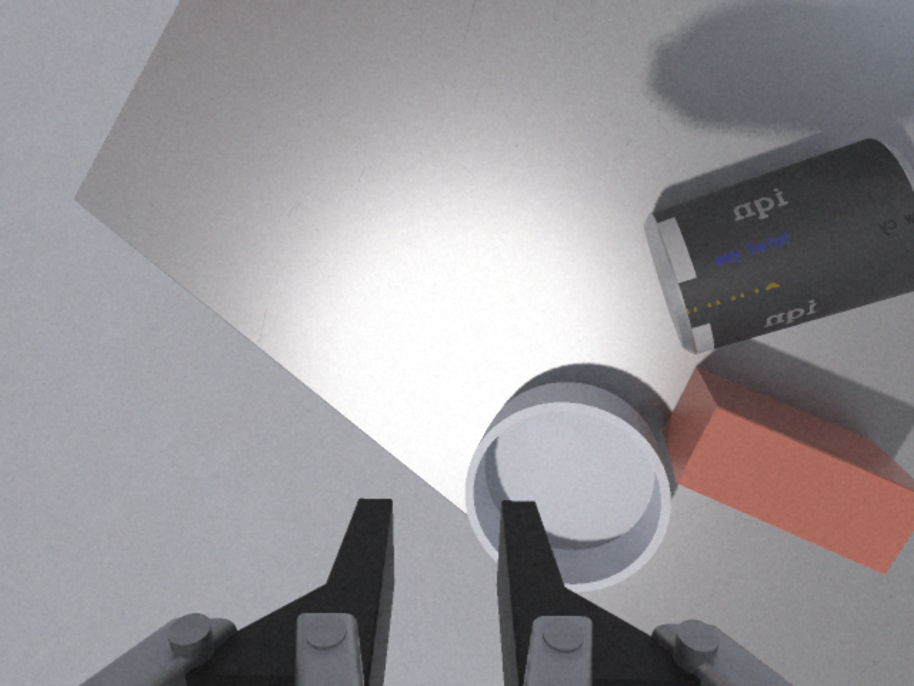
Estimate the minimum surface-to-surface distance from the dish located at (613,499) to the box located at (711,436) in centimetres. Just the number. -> 0.5
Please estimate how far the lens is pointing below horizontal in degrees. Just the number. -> 73
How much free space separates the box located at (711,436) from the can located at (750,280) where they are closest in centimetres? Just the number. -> 1.8
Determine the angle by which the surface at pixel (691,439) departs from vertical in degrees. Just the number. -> 1
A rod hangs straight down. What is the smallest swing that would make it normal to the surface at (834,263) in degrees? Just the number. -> 11
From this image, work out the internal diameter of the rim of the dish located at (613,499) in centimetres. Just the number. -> 10.1
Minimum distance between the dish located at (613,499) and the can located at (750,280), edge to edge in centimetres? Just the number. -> 4.8
